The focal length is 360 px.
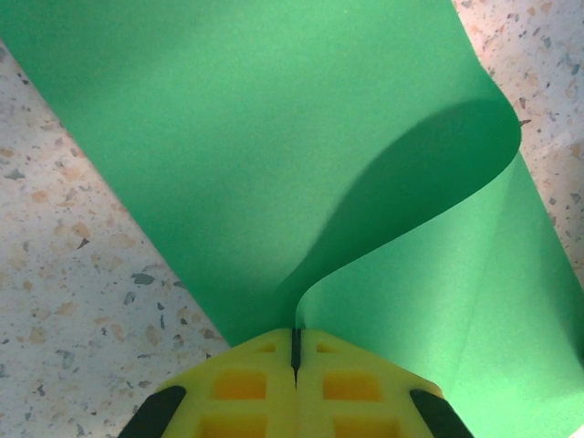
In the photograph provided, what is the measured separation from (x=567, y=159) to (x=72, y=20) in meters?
0.132

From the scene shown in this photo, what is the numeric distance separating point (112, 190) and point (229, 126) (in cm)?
3.1

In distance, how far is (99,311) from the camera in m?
0.086

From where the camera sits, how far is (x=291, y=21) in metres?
0.084

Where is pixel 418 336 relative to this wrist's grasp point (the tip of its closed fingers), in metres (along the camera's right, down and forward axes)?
(0.033, -0.002, 0.003)

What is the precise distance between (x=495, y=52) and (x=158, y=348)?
0.384 feet

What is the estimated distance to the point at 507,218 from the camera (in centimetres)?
10.0

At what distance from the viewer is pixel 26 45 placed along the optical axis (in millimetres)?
76

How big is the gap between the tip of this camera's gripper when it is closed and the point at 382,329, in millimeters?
24

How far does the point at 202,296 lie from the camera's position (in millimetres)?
89

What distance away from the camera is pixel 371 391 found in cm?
6.8

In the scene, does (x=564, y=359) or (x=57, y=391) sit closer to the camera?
(x=57, y=391)

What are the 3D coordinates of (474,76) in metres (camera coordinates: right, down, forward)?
(0.048, -0.038, 0.093)

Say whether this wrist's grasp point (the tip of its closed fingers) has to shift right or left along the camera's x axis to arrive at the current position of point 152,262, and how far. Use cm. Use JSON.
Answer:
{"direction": "left", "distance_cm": 3.5}

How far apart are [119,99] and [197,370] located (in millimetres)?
61

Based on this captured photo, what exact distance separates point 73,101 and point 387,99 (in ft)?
0.244

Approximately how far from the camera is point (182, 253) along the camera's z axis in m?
0.087

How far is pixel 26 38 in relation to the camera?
0.076 metres

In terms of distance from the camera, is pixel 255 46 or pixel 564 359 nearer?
pixel 255 46

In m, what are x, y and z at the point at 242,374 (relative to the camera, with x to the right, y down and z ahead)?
(-0.010, 0.030, 0.069)

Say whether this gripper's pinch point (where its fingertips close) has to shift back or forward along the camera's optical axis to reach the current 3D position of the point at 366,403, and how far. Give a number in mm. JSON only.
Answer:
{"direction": "back", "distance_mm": 36}

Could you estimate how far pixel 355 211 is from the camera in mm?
93

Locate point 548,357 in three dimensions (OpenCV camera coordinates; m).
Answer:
(0.080, 0.043, 0.109)

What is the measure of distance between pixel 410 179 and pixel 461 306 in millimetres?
39
